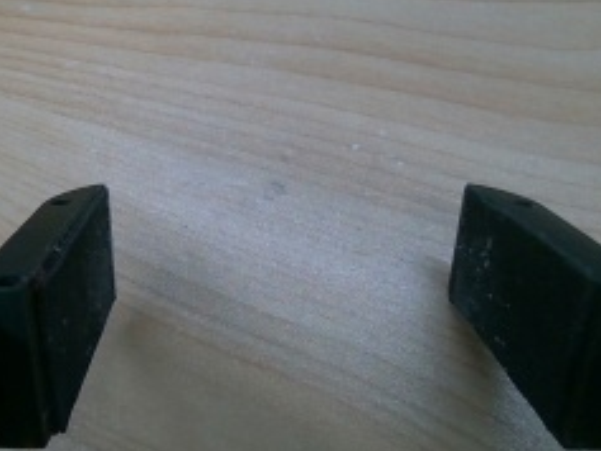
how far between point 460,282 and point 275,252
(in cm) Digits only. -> 3.6
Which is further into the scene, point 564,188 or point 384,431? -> point 564,188
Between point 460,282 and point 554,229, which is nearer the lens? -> point 554,229
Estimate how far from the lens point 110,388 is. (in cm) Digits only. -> 10.2
